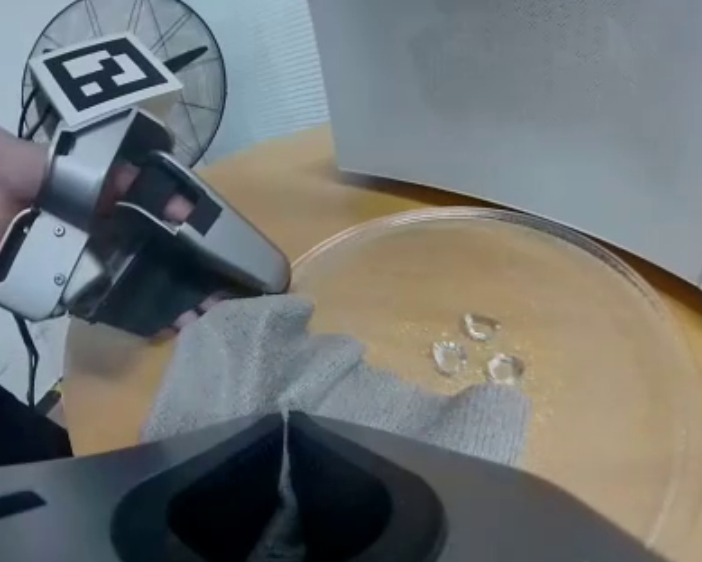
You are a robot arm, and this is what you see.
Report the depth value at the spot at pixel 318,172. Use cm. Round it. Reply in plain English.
38 centimeters or so.
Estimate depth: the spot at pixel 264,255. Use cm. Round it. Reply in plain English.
Maybe 15 centimeters.
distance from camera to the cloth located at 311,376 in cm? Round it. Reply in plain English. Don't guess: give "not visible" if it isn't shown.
It's roughly 12 centimeters from the lens.
